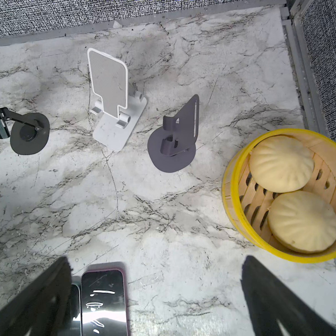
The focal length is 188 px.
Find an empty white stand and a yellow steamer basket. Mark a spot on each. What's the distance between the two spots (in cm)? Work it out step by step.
Empty white stand: at (111, 96), depth ≈ 28.5 cm
Yellow steamer basket: at (237, 174), depth ≈ 25.2 cm
Gap in the image plane ≈ 20.7 cm
Depth gap = 28.5 - 25.2 = 3.3 cm
Total distance = √(gap in the image plane² + depth gap²) = √(20.7² + 3.3²) = 21.0 cm
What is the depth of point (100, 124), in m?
0.35
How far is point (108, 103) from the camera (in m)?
0.30
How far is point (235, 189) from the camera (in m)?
0.25
